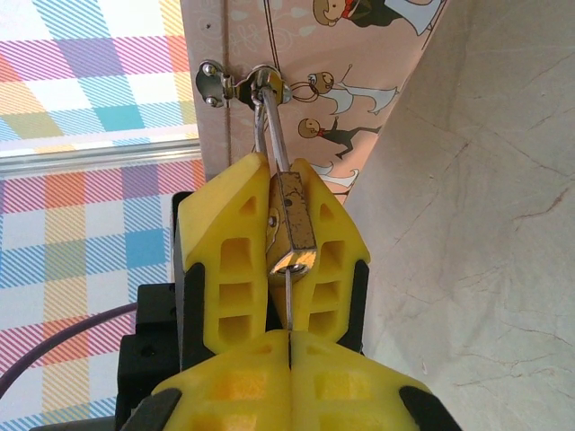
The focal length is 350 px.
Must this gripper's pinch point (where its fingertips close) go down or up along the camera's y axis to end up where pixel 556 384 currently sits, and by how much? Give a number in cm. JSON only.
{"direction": "down", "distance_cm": 3.6}

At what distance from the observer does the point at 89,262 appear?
798mm

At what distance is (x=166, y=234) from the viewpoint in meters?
0.845

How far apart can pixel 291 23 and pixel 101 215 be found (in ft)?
2.761

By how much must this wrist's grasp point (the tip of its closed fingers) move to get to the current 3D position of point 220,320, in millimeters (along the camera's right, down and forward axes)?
(-21, -3, 15)

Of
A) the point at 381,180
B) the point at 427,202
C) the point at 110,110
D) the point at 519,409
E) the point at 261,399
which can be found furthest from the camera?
the point at 110,110

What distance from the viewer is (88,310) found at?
30.08 inches

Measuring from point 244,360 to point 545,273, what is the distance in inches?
5.39

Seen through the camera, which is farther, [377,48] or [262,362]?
[377,48]

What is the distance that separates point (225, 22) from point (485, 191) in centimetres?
14.0

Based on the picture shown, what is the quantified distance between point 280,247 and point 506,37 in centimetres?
13.6

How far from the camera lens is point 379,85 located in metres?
0.144

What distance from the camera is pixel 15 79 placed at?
62.4 cm

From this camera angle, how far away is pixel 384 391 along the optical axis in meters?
0.062

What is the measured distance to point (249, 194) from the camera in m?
0.102

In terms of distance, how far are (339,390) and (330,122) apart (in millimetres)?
119

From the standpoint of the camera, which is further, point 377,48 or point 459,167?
point 459,167

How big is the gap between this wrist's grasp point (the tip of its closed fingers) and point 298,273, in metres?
0.022

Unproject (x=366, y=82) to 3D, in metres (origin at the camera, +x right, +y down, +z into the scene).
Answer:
(0.034, -0.055, 0.143)

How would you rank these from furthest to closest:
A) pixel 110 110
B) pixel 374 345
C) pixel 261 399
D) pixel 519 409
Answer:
pixel 110 110 → pixel 374 345 → pixel 519 409 → pixel 261 399

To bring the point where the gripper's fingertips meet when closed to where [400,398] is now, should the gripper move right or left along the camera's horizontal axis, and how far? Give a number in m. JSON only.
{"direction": "right", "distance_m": 0.019}

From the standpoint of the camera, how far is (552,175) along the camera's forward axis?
136 millimetres

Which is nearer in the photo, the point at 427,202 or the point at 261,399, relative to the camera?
the point at 261,399

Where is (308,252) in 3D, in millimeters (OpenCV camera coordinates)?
(7, 10, 94)

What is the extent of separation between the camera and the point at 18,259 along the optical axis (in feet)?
2.558

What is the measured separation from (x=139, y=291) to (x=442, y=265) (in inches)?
6.65

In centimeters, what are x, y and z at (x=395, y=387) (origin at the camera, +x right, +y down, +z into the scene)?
(2.0, 3.1, 6.4)
